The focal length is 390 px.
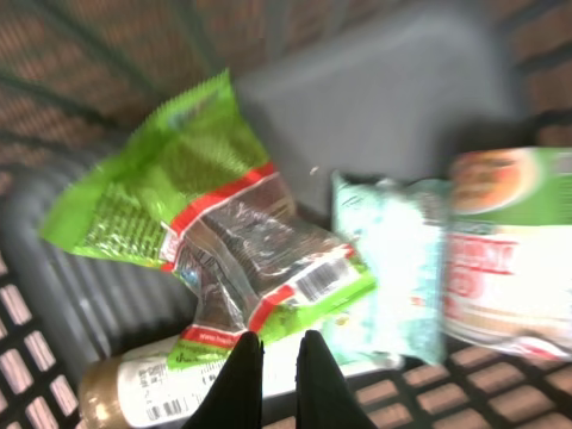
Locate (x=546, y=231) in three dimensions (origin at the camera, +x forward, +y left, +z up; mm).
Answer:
(200, -133, -9)

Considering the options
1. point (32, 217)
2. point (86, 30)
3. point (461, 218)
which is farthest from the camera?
point (32, 217)

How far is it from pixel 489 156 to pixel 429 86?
0.234 feet

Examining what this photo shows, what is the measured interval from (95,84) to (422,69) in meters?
0.197

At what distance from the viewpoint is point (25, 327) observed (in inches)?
9.66

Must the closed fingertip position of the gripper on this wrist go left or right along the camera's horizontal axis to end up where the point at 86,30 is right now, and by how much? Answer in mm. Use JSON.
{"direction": "left", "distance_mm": 66}

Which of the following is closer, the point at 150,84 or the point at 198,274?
the point at 150,84

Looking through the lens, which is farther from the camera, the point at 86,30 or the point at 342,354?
the point at 342,354

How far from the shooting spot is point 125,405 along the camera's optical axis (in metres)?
0.242

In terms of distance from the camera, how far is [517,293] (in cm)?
20.3

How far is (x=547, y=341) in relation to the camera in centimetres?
19.7

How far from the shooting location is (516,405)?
0.217 metres

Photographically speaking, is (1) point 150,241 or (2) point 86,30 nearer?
(2) point 86,30

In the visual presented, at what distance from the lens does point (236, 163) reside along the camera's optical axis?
8.63 inches

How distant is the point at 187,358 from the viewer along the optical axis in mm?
234

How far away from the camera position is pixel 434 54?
0.254 m

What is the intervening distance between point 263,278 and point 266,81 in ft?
0.415

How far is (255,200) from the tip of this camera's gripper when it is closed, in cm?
13.3

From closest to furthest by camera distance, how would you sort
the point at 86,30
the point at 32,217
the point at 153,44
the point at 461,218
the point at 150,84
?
the point at 86,30
the point at 153,44
the point at 150,84
the point at 461,218
the point at 32,217

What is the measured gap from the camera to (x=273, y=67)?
9.62 inches

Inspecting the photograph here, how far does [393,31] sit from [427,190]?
0.103m

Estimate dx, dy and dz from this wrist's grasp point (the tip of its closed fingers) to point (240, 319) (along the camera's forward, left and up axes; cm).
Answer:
(13.0, 2.3, -2.8)

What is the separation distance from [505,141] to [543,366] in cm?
14.2

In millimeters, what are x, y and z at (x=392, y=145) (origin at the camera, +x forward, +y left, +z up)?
(263, -72, 46)

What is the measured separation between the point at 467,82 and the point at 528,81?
0.034m

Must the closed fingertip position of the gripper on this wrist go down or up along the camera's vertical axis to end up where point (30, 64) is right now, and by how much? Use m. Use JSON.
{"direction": "up", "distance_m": 0.089}

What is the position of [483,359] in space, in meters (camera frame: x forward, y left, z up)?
(0.255, -0.129, -0.095)
